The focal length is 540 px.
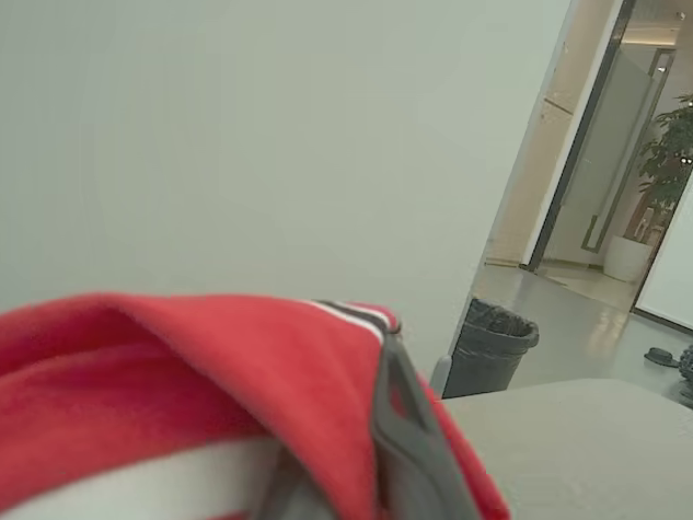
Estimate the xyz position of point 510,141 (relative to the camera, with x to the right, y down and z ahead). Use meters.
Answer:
(0.302, -0.216, 1.011)

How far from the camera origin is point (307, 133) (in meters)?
0.741

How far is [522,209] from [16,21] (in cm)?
361.1

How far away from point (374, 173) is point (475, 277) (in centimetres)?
35.9

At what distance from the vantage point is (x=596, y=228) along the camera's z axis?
4356 millimetres

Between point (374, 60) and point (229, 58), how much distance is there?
0.220 m

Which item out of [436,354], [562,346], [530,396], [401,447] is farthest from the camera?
[562,346]

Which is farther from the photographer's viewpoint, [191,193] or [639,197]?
[639,197]

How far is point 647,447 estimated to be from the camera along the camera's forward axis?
0.582 m

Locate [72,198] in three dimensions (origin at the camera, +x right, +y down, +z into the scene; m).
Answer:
(-0.297, -0.066, 0.585)

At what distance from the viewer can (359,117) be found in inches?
31.01

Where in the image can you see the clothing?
(8, 407)

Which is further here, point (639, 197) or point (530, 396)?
point (639, 197)

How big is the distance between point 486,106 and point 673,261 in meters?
2.956

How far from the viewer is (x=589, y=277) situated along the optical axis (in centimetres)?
415.3

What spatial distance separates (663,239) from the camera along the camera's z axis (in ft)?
11.041

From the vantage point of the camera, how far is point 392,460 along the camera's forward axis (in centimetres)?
7.4

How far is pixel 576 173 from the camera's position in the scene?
155.34 inches
